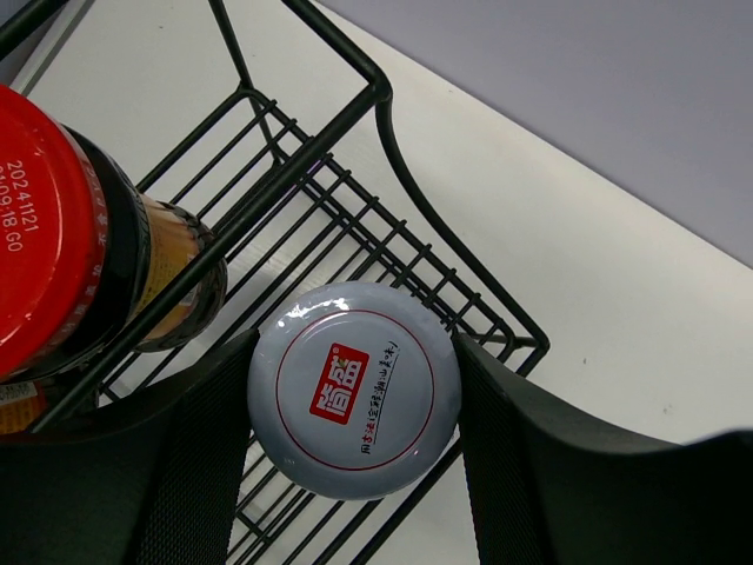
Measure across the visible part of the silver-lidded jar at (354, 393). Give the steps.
Actual size ≈ 6.0 cm
Edges: (354, 283), (354, 498)
Size in the image = 498 - 283 = 215 px
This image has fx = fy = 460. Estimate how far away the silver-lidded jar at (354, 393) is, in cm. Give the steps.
Depth = focal length · actual size / size in the image = 460 · 6.0 / 215 = 12.8 cm
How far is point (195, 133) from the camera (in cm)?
22.8
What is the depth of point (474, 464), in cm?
11.5
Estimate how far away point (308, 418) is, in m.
0.126
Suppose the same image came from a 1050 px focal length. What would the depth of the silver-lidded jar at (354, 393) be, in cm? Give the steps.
Depth = focal length · actual size / size in the image = 1050 · 6.0 / 215 = 29.3 cm
